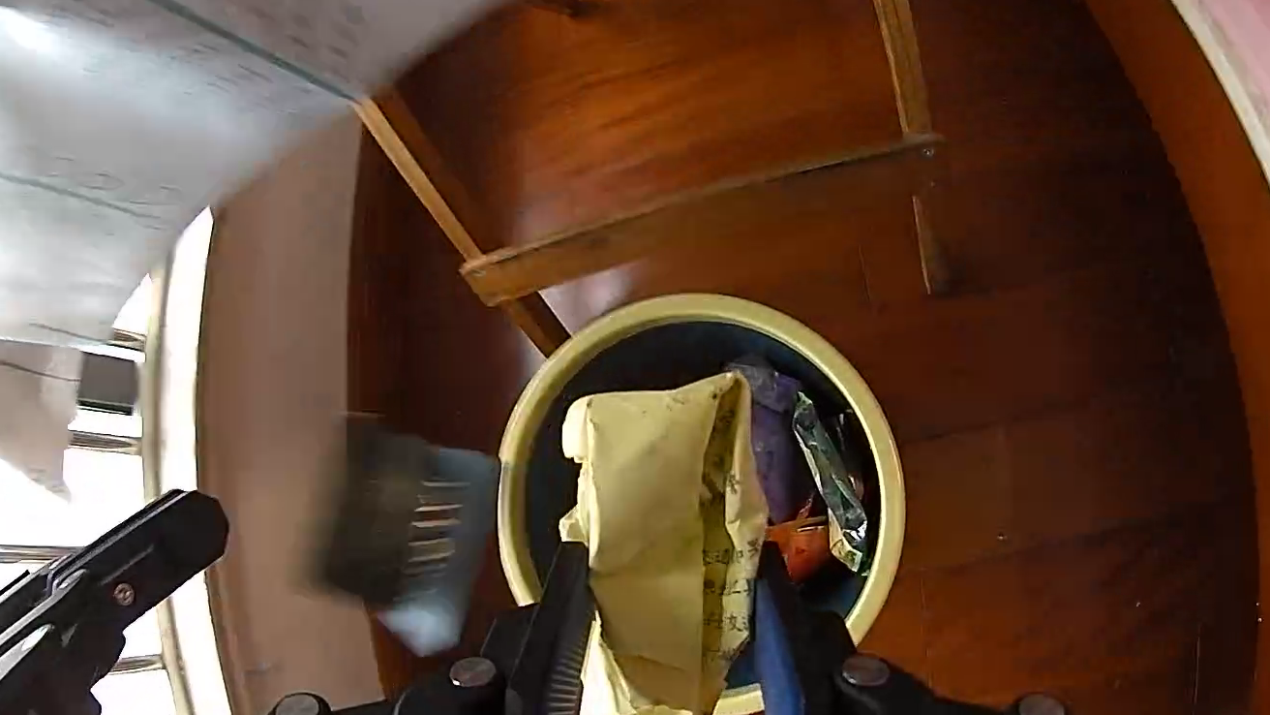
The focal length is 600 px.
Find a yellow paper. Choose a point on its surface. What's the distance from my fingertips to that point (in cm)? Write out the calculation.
Where the fingertips would meet: at (674, 560), depth ~ 12.9 cm
Yellow paper: at (668, 516), depth ~ 11.6 cm
Forward = object depth - fingertip depth = 11.6 - 12.9 = -1.3 cm
Right of the fingertips ~ -0.1 cm
Down from the fingertips ~ -1.3 cm
Straight-line distance = sqrt(forward**2 + right**2 + down**2) = sqrt((-1.3)**2 + (-0.1)**2 + (-1.3)**2) = 1.8 cm
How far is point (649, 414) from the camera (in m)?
0.118
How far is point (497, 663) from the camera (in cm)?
8.4
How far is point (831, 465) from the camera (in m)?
0.378
